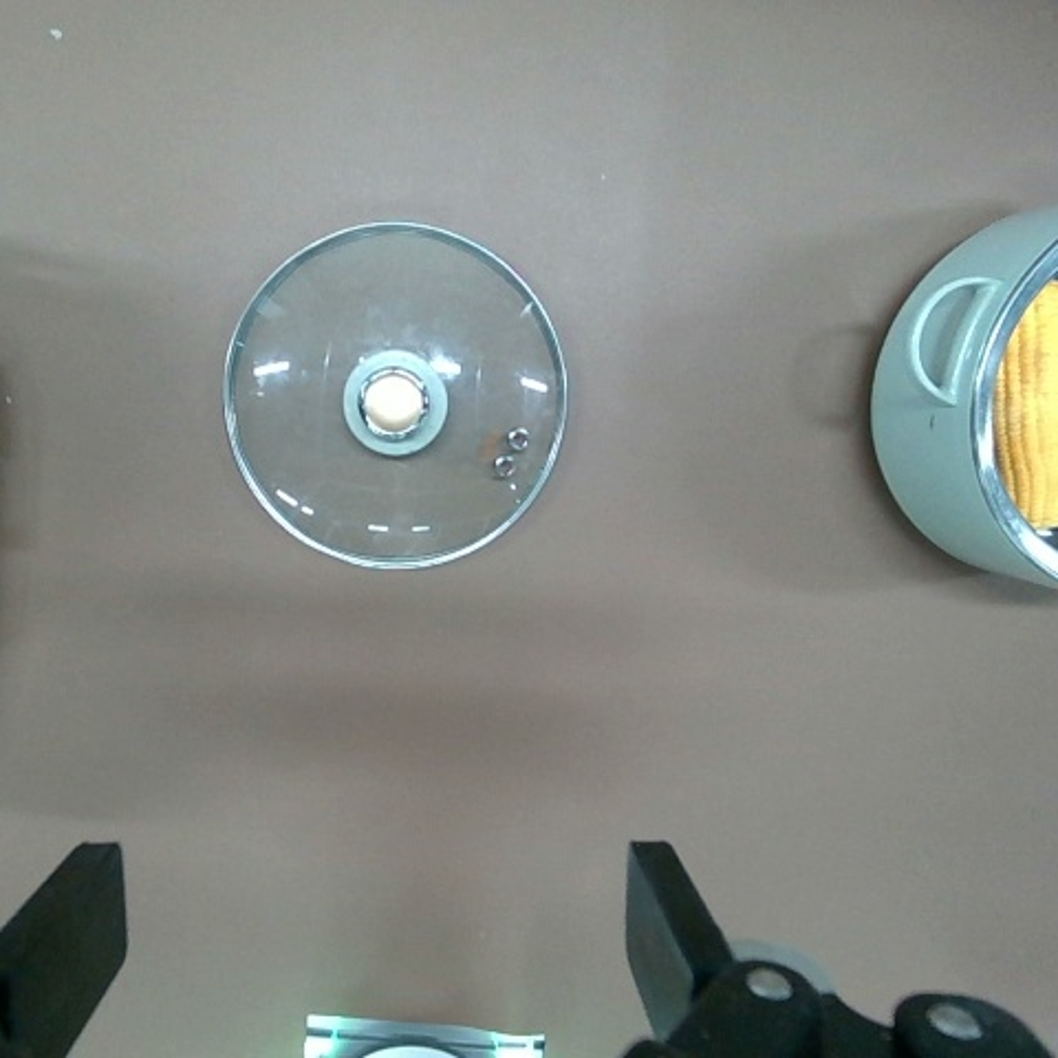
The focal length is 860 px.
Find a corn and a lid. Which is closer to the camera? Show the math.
Corn: pixel (1039, 380), depth ≈ 48.3 cm
Lid: pixel (397, 380), depth ≈ 55.8 cm
Depths: 48.3 < 55.8
Closer: corn
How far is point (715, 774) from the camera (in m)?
0.651
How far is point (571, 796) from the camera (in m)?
0.654
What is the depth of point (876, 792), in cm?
65.4
